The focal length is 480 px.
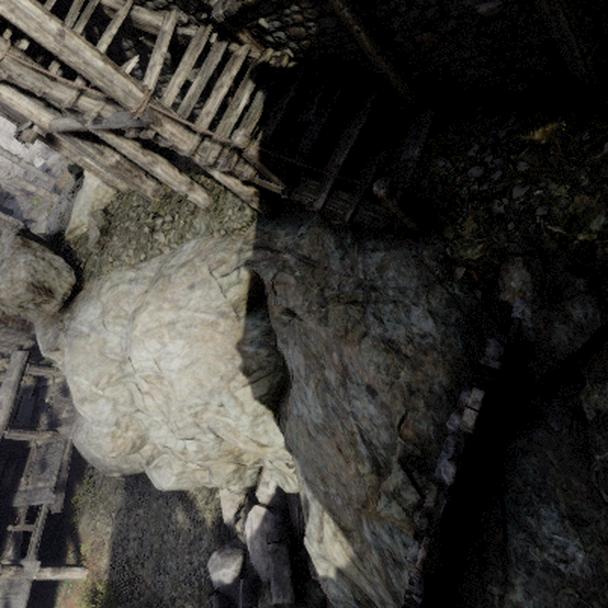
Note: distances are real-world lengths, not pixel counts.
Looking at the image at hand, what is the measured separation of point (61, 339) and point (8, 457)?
9121 millimetres

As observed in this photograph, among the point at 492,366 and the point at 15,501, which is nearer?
the point at 492,366

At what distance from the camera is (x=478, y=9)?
5.17m

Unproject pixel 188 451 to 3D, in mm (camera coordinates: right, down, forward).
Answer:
(-2790, 3480, 12323)

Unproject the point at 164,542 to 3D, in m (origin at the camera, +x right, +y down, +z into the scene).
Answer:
(-4.37, 7.34, 16.33)

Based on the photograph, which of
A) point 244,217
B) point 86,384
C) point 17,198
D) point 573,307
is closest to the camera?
point 573,307

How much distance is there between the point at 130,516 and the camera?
58.7ft

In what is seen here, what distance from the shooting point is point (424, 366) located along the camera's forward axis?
634 cm

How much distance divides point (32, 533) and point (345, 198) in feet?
56.4

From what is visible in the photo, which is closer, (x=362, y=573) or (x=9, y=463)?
(x=362, y=573)

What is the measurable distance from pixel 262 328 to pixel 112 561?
12.8m

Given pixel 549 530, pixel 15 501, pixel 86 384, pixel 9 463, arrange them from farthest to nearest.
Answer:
pixel 9 463 → pixel 15 501 → pixel 86 384 → pixel 549 530

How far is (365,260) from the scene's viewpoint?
7.59 meters

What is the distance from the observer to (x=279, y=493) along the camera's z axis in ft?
40.5

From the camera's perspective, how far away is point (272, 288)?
28.8ft

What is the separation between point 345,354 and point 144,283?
21.6 ft

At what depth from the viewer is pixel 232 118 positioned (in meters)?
7.67

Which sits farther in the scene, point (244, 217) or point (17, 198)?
point (17, 198)

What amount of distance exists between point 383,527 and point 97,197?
12520mm

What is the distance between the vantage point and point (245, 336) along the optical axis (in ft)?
32.6

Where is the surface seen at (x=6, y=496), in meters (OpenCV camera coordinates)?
(-11.15, 7.08, 19.45)

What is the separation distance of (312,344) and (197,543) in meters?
10.3

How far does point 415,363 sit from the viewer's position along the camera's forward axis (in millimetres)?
6422
